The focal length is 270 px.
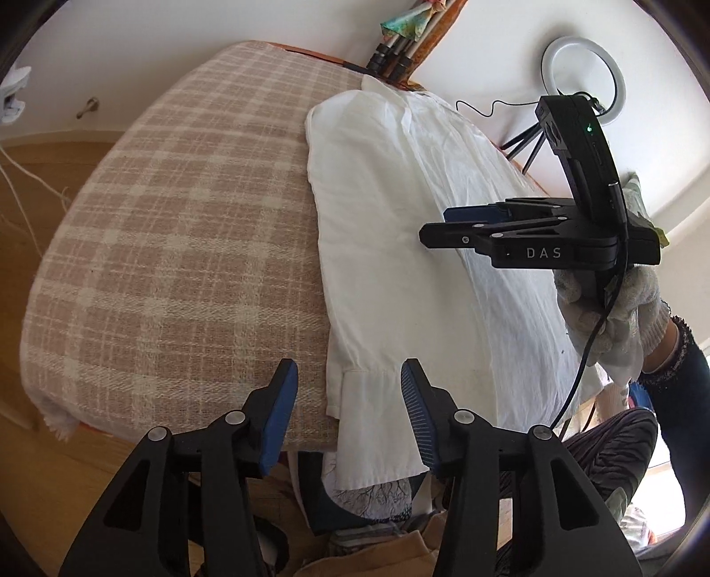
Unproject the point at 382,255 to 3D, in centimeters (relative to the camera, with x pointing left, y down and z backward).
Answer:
(-2.2, -2.6, -18.2)

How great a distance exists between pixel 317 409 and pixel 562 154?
213mm

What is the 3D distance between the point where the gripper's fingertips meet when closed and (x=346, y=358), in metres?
0.01

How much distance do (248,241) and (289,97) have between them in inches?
8.61

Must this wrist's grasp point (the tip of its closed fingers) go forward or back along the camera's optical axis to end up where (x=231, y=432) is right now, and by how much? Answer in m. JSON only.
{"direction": "back", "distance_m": 0.063}

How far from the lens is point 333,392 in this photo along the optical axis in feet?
0.44

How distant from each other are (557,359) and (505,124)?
64.4cm

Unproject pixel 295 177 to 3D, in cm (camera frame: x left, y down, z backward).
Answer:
(4.2, -8.9, -19.2)

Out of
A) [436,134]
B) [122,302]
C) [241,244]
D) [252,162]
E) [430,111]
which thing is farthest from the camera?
[430,111]

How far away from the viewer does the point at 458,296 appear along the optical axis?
19.5 cm

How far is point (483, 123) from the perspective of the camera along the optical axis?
0.56 metres

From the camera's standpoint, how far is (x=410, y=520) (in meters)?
0.40

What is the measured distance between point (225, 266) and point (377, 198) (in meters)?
0.13

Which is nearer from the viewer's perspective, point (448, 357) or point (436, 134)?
point (448, 357)

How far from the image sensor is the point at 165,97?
0.591ft

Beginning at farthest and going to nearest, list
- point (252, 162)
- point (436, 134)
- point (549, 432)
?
point (436, 134), point (252, 162), point (549, 432)

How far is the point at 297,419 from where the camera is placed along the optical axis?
123 mm

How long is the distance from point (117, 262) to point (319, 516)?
451mm

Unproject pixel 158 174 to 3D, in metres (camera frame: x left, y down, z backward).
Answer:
(0.137, -0.085, -0.146)

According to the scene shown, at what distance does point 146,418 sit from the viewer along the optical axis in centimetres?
9.1

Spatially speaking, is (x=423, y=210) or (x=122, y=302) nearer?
(x=122, y=302)

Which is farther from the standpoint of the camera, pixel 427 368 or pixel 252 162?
pixel 252 162

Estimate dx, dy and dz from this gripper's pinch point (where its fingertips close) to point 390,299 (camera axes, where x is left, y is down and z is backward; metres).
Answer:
(-0.025, -0.031, -0.039)

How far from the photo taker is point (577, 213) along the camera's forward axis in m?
0.13

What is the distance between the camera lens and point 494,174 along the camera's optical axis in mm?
397

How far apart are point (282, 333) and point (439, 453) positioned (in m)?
0.10

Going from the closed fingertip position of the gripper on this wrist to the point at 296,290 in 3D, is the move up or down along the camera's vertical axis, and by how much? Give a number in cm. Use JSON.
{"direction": "up", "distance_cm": 3.6}
